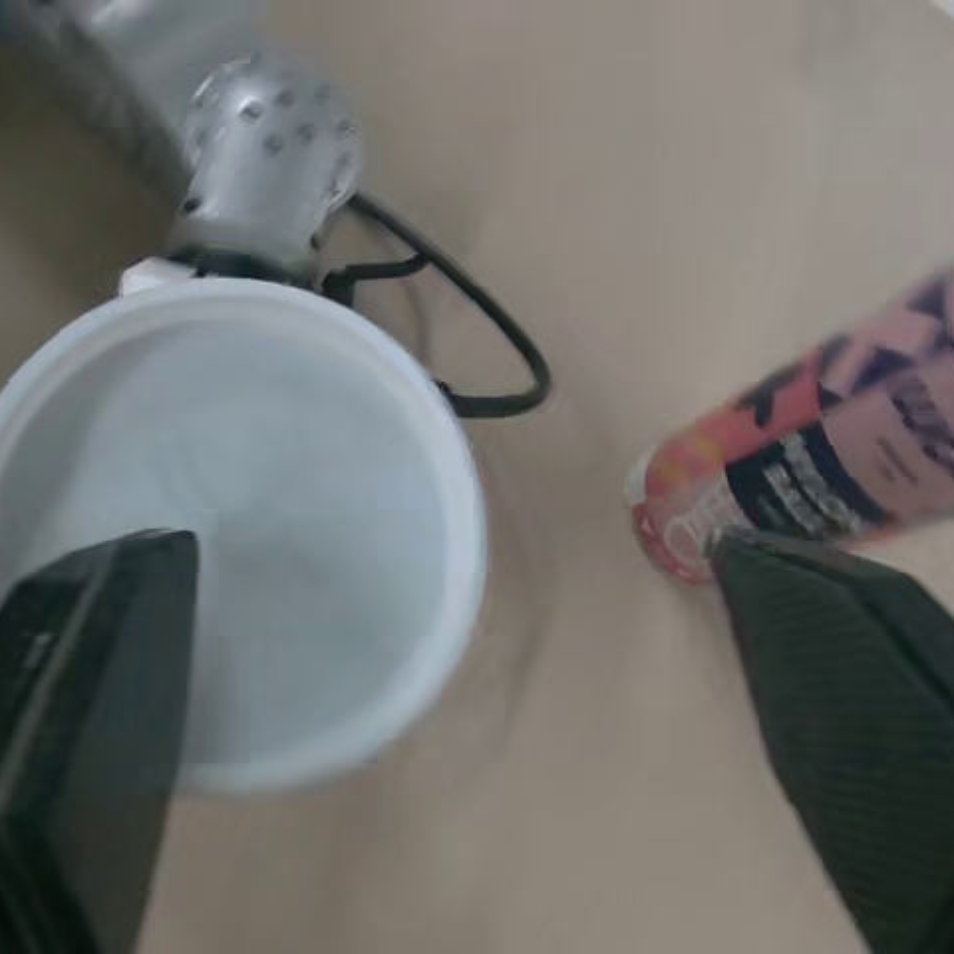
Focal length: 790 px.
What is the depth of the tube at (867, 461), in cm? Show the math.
Actual size ≈ 5.8 cm
Edges: (807, 354), (904, 527)
Size in pixels = √((904 - 807)² + (527 - 354)²) = 198 px
Depth = focal length × actual size / size in pixels = 790 × 5.8 / 198 = 23.1 cm
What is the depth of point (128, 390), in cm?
10.6
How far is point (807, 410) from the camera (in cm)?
22.9
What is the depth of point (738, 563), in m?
0.095
